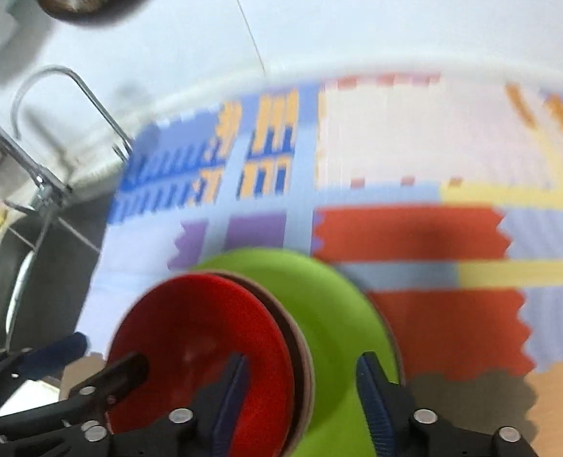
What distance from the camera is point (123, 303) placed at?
28.2cm

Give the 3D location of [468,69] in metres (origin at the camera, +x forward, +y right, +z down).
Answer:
(0.316, 0.249, -0.237)

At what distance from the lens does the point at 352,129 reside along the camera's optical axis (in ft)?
1.06

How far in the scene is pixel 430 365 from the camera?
16.9 cm

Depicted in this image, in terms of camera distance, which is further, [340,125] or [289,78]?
[289,78]

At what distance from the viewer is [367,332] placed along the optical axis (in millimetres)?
174

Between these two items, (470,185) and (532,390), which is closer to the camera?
(532,390)

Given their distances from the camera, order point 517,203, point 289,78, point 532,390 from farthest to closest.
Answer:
1. point 289,78
2. point 517,203
3. point 532,390

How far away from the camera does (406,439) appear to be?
0.06 metres

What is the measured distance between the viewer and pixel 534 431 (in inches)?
4.43

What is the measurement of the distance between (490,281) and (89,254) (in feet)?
2.04

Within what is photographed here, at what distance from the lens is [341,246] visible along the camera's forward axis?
243 mm

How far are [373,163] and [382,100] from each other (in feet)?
0.37

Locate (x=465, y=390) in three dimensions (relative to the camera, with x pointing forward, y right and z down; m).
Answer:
(0.151, 0.125, 0.105)

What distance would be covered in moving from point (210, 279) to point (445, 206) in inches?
8.10

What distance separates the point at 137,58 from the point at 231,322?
436mm

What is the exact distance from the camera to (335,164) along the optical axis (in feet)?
0.98

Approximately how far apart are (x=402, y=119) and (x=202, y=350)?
0.31m

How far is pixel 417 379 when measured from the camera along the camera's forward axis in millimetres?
167

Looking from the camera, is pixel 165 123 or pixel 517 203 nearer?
pixel 517 203

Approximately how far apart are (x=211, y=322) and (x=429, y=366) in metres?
0.15

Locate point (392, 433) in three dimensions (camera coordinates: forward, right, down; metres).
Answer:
(0.060, 0.029, 0.053)

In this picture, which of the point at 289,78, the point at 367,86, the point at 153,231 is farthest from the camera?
the point at 289,78
